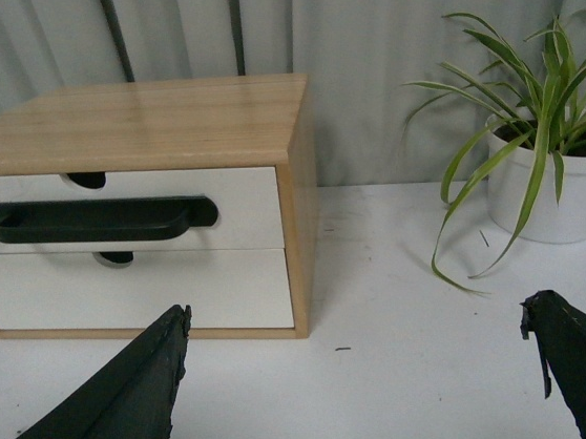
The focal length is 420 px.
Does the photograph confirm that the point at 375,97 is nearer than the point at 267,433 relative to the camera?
No

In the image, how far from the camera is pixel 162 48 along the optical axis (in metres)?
0.574

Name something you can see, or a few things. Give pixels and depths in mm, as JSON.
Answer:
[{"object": "drawer", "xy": [244, 192], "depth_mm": 334}]

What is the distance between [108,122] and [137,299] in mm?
177

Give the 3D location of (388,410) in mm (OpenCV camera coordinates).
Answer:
(81, 162, 353)

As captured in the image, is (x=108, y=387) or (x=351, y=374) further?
(x=351, y=374)

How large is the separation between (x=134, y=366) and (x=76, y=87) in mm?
594

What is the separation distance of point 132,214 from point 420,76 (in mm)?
437

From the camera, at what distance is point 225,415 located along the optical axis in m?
0.361

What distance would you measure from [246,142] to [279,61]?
283mm

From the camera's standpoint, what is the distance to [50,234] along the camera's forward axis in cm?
34.3

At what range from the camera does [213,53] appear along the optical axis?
22.08 inches

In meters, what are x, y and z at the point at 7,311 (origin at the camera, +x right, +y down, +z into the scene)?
(-0.294, 0.095, 0.440)

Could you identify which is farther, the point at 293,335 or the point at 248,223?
the point at 293,335

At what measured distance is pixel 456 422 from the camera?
1.108 ft

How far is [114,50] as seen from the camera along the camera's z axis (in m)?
0.583

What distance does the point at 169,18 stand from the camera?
1.821 feet

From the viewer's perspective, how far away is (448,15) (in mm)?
529
